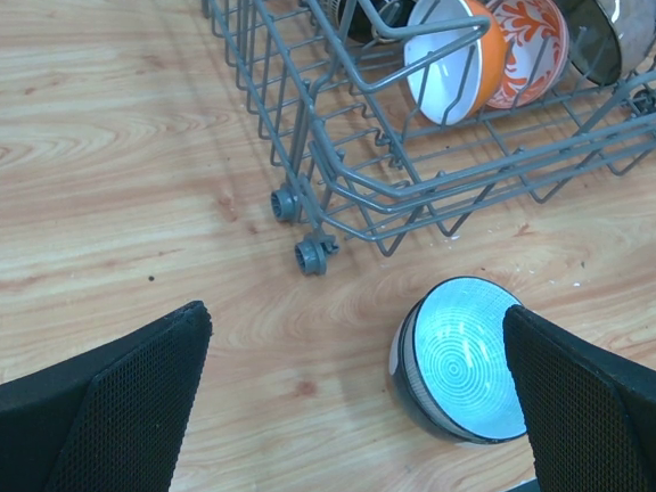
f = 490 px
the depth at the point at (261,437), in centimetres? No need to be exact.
35 centimetres
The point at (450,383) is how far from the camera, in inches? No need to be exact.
13 inches
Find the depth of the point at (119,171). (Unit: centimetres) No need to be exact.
43 centimetres
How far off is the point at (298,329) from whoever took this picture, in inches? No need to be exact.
15 inches
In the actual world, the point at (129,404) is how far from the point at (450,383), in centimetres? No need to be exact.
27 centimetres
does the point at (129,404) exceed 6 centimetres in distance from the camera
yep
